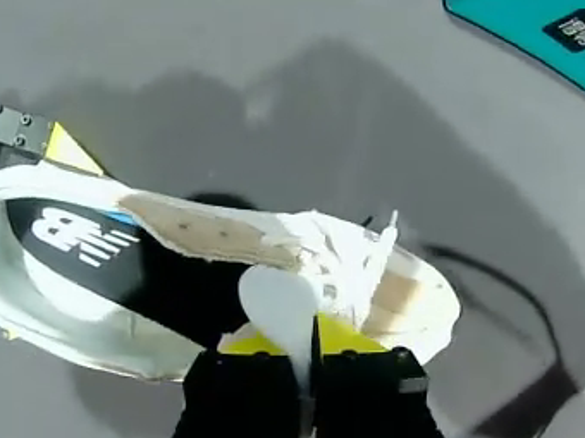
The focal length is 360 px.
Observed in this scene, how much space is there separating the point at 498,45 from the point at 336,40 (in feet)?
0.533

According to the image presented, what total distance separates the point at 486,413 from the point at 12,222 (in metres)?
0.402

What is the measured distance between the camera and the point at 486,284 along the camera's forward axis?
0.881ft

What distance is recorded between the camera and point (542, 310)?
0.288 meters

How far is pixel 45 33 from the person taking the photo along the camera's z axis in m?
0.189

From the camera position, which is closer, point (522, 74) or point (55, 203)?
point (55, 203)

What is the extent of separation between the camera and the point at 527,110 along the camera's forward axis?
0.275m

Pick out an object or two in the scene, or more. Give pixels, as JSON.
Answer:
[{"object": "shoe tongue", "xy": [277, 301]}]

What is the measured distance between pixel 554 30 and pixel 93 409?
472 millimetres

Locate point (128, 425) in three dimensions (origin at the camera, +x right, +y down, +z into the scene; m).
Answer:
(-0.117, 0.150, 0.213)

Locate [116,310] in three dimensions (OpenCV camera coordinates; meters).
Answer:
(-0.096, 0.051, 0.178)

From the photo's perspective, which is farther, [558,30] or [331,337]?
[558,30]

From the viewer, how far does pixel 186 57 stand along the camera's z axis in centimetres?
21.4

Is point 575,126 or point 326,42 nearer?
point 326,42

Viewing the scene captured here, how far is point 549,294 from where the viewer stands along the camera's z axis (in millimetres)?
290

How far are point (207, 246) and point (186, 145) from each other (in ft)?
0.335

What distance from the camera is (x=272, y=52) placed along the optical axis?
225 millimetres

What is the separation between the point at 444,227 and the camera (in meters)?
0.257
